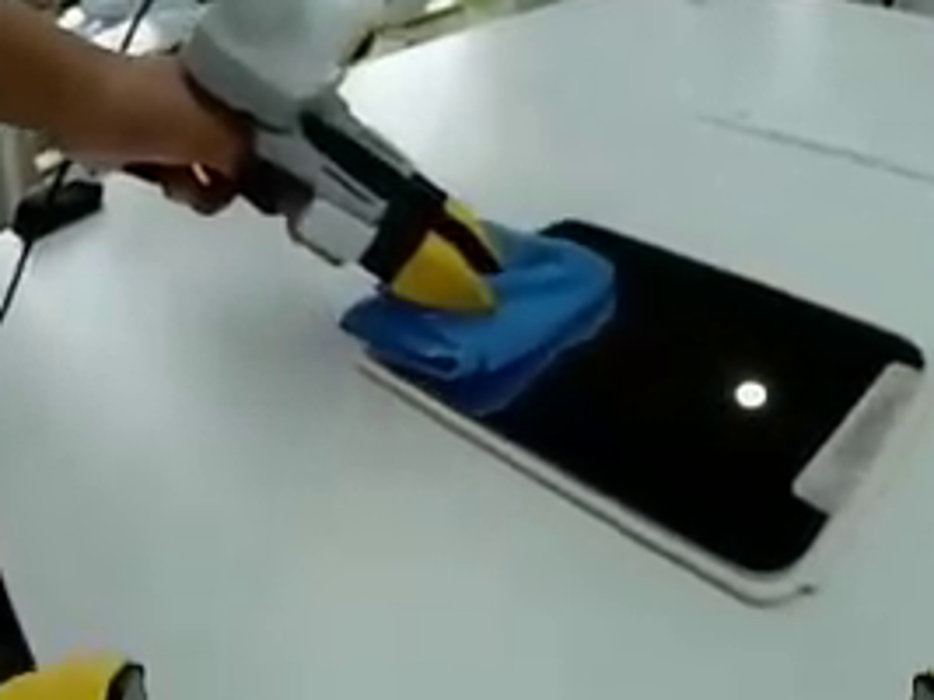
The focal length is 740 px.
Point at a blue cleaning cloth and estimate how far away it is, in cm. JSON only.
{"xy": [477, 362], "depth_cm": 32.2}
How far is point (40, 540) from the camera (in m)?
0.276
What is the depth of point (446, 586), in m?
0.245
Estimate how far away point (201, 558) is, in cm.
26.4
